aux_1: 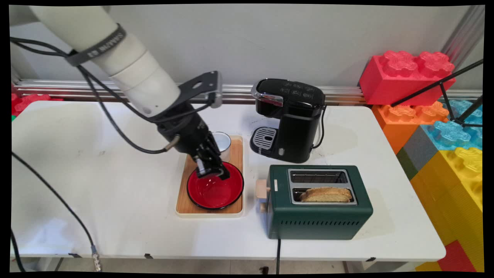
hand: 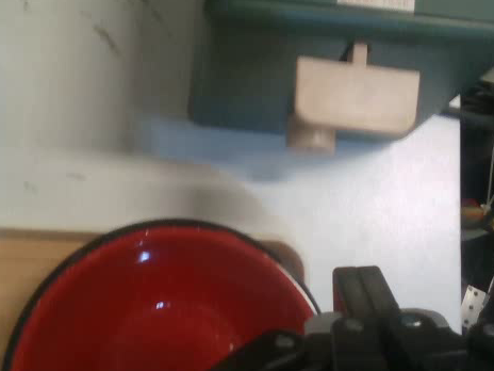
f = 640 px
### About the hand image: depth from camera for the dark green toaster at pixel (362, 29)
It's roughly 25.1 cm from the lens.

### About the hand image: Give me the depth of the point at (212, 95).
It's about 33.1 cm away.

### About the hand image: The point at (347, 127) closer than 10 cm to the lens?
no

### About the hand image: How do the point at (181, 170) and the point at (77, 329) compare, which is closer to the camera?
That's the point at (77, 329).

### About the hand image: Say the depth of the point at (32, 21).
Looks like 39.3 cm.

